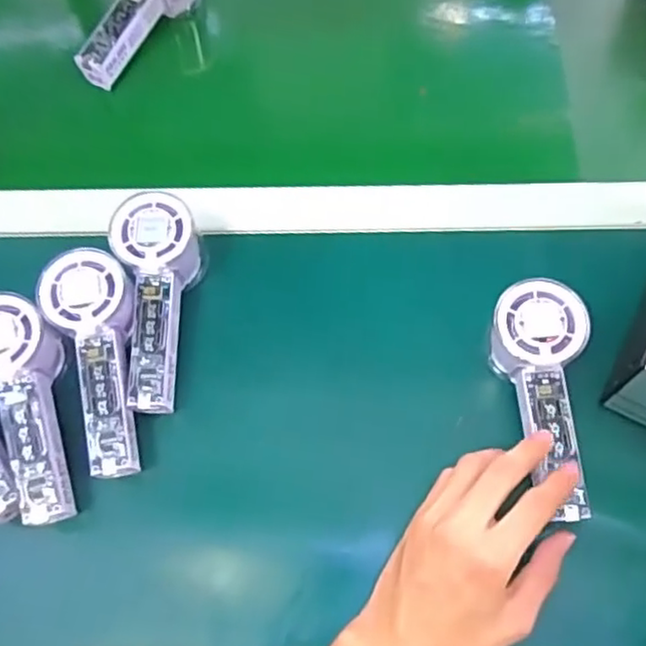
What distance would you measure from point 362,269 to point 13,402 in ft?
0.87

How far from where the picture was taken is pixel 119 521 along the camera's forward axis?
1.448 ft

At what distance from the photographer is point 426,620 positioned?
0.35 meters

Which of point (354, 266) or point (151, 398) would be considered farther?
point (354, 266)

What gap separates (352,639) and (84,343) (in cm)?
25.2

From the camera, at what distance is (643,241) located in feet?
1.63

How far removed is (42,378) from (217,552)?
16.3cm

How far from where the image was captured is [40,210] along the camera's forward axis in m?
0.57

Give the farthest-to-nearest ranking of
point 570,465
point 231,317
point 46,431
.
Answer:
point 231,317
point 46,431
point 570,465

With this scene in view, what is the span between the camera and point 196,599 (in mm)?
420

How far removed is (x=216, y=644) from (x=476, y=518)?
18.4cm

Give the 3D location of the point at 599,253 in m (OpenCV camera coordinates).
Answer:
(0.212, -0.053, 0.501)

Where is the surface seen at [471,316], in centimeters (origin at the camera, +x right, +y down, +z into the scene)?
(11.3, -0.5, 49.8)

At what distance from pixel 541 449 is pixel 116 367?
27.6 centimetres

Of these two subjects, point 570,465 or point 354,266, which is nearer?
point 570,465

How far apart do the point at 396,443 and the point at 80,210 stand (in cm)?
35.2

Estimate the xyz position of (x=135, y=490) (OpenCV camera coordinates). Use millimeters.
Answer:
(-126, 113, 443)

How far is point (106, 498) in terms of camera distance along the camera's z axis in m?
0.44

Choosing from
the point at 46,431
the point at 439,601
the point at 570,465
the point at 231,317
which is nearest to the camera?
the point at 439,601

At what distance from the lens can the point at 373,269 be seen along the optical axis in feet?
1.70

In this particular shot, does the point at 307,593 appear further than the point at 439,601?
Yes

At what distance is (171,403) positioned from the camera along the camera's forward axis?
0.45m

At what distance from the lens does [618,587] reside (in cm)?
39.8
